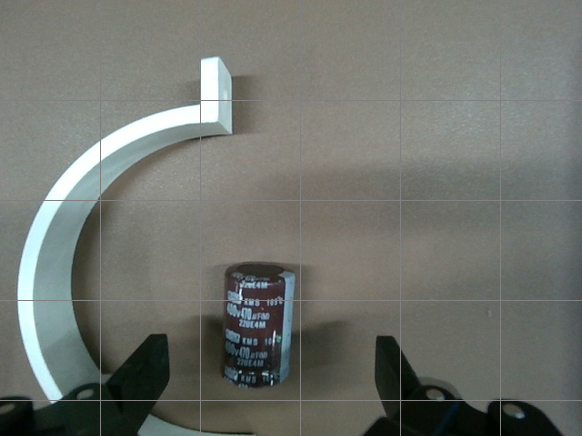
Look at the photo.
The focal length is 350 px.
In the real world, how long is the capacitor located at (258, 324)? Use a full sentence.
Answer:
Measured along its longest side, the capacitor located at (258, 324) is about 2.0 inches.
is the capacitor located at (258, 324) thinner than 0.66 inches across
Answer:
nope
